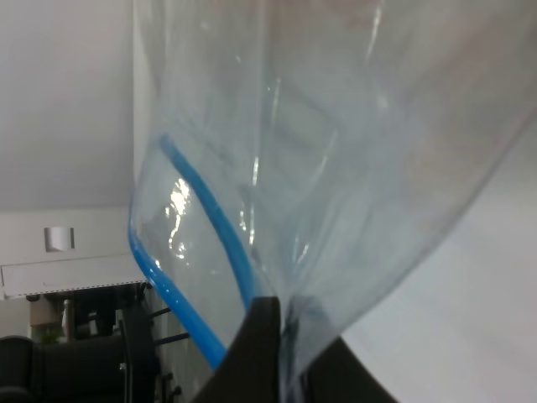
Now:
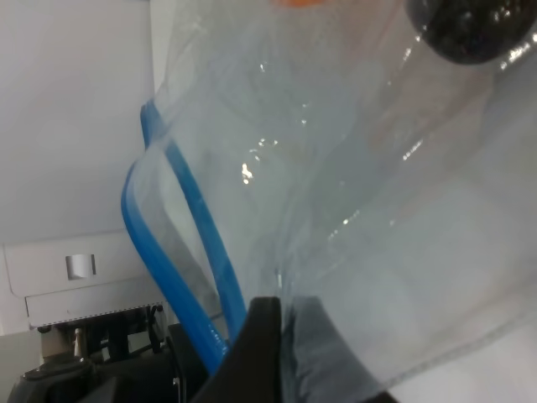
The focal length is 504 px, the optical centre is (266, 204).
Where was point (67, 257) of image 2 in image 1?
[46, 228]
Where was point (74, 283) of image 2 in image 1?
[52, 255]
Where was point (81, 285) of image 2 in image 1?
[59, 258]
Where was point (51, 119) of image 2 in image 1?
[24, 86]
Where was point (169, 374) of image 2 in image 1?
[116, 359]
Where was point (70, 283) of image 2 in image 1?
[47, 255]
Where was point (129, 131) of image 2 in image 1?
[105, 104]
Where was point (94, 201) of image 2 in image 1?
[67, 175]
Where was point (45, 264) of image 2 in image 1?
[23, 235]
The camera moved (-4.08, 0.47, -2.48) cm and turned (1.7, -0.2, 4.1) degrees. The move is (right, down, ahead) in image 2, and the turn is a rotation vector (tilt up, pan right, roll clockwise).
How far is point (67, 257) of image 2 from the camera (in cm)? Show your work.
In image 1: (46, 228)
Lens distortion: small
With the camera's turn undone = (46, 228) rotated by (-1.7, 0.2, -4.1) degrees = (50, 259)
Parallax in x = 50 − 67 = -17 px
Pixels from centre = 50 − 266 = -216 px
Depth = (focal length × move right − pixels from centre × move ahead) ÷ parallax = (504 × (-4.08) − (-216) × (-2.48)) ÷ (-17) = (-2056.32 − 535.68) ÷ (-17) = -2592 ÷ (-17) = 152.5 cm
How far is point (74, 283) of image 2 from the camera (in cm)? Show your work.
In image 1: (52, 255)
Lens distortion: small
With the camera's turn undone = (52, 255) rotated by (-1.7, 0.2, -4.1) degrees = (58, 285)
Parallax in x = 58 − 74 = -16 px
Pixels from centre = 58 − 266 = -208 px
Depth = (focal length × move right − pixels from centre × move ahead) ÷ parallax = (504 × (-4.08) − (-208) × (-2.48)) ÷ (-16) = (-2056.32 − 515.84) ÷ (-16) = -2572.16 ÷ (-16) = 160.8 cm
